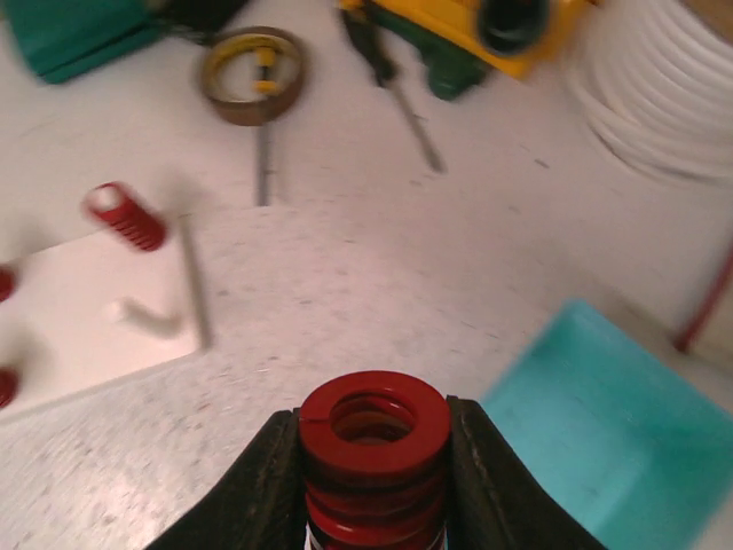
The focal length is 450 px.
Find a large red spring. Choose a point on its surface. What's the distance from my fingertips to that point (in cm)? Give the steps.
Where the fingertips would meet: at (367, 426), depth ≈ 9.6 cm
Large red spring: at (375, 429), depth ≈ 9.8 cm
Forward = object depth - fingertip depth = 9.8 - 9.6 = 0.2 cm
Right of the fingertips ≈ 0.2 cm
Down from the fingertips ≈ 0.1 cm
Straight-line distance = √(forward² + right² + down²) = √(0.2² + 0.2² + 0.1²) = 0.3 cm
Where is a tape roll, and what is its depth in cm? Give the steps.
Pixel: (237, 111)
Edges: (199, 76), (306, 76)
Apparent size = 306 - 199 = 107 px
Physical size ≈ 9.5 cm
Depth = focal length · physical size / apparent size = 450 · 9.5 / 107 = 40.0 cm
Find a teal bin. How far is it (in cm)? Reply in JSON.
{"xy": [624, 444], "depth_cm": 27.1}
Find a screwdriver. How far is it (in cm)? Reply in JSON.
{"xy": [266, 86], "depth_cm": 37.1}
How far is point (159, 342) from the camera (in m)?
0.311
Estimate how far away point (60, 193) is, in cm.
37.0
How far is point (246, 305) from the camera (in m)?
0.323
